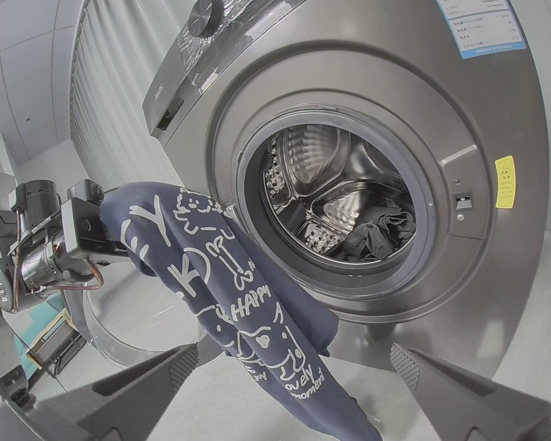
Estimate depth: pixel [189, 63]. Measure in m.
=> 0.269
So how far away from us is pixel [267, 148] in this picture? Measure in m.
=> 0.347
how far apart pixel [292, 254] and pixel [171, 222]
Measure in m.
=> 0.311
